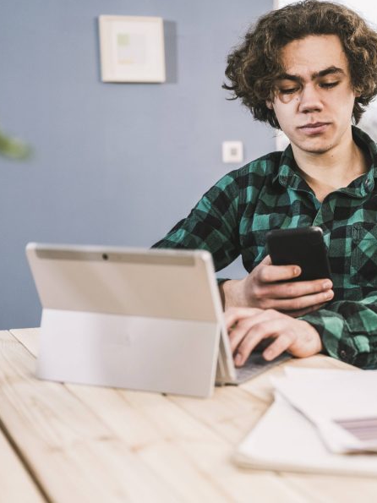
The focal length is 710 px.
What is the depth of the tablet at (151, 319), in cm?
80.3
